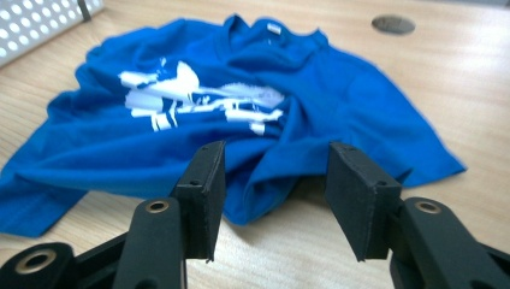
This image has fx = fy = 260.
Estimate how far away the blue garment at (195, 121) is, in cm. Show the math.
Actual size ≈ 31.8 cm
Edge pixels: (35, 131), (415, 109)
Size in pixels = sqrt((415 - 35)^2 + (131 - 109)^2) = 381 px
Depth = focal length * actual size / size in pixels = 260 * 31.8 / 381 = 21.7 cm
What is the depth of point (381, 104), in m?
0.219
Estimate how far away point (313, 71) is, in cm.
25.5
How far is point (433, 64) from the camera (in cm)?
25.9
